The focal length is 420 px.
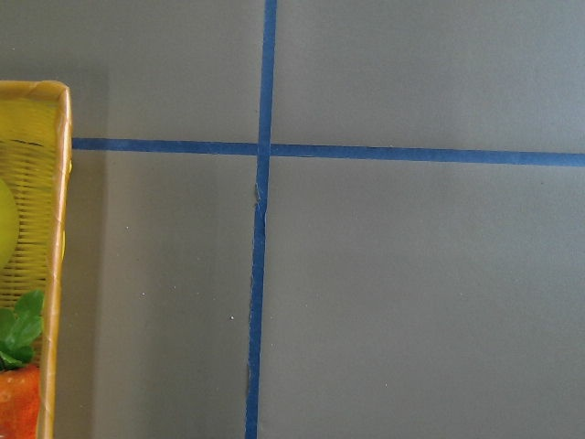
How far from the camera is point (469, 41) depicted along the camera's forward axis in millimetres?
344

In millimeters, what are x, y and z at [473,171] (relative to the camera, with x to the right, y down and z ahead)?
(146, -38, 344)

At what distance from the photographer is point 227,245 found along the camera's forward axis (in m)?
0.354

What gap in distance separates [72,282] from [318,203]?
0.714ft

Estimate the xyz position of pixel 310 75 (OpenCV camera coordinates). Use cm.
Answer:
(1.4, -11.8, 35.1)

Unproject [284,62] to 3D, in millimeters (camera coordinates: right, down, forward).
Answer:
(-7, -129, 352)

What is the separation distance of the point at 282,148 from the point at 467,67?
164 mm

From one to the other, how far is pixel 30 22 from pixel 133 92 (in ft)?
0.366

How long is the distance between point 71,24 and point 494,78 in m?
0.357

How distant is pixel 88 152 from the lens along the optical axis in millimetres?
358

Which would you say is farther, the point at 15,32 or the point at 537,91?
the point at 15,32

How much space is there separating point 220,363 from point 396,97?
264 millimetres

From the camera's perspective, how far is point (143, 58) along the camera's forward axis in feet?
1.174

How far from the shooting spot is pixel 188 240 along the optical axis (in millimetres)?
355

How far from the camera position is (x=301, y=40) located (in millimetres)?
351

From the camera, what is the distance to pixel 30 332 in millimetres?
331

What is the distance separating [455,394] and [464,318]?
0.062m

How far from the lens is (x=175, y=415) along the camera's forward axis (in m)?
0.354

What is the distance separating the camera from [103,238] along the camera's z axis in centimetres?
35.7
